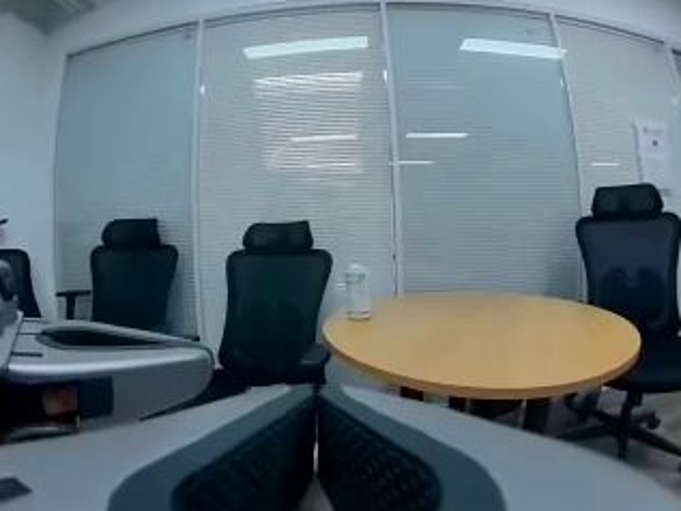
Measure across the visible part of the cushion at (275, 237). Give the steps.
True span: about 34.8 cm
Edge pixels: (243, 237), (312, 237)
Apparent span = 312 - 243 = 69 px
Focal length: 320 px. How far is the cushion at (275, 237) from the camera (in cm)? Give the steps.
Distance = focal length * true span / apparent span = 320 * 34.8 / 69 = 161.4 cm
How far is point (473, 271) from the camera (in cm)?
161.4
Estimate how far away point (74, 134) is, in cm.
185.9
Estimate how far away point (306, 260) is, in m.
1.502
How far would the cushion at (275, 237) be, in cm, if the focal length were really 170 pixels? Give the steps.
Distance = focal length * true span / apparent span = 170 * 34.8 / 69 = 85.7 cm
